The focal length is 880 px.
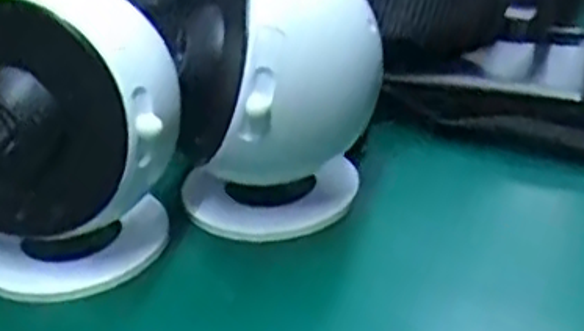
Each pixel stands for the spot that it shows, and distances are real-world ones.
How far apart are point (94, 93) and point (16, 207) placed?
0.058 meters

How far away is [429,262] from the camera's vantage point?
0.497m

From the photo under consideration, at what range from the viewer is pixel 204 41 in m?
0.382

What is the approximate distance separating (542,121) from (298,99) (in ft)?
0.533

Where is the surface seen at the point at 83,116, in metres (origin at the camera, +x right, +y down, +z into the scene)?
(-0.080, -0.019, 0.343)

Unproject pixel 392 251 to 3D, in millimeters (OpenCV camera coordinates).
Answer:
(57, 49, 498)

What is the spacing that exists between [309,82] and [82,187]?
0.100 metres

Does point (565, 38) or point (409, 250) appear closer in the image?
point (409, 250)

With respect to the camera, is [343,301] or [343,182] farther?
[343,301]

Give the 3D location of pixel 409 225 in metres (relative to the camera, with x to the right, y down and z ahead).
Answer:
(0.066, 0.033, 0.489)

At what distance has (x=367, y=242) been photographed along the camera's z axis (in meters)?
0.489

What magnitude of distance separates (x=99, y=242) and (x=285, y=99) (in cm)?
11.5

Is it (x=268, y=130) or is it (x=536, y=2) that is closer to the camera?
(x=268, y=130)

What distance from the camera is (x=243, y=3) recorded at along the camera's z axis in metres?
0.357

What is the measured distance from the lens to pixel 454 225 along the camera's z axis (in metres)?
0.479

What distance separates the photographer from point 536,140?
454 mm

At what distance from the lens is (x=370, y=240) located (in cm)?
48.9

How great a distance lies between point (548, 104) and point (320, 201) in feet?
0.466

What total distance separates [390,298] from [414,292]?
14mm

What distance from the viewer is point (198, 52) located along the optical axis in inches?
15.14

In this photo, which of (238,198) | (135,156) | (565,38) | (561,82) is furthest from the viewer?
(565,38)

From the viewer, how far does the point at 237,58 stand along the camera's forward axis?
35.6 cm

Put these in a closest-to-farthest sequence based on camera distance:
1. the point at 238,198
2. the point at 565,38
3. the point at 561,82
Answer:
1. the point at 238,198
2. the point at 561,82
3. the point at 565,38
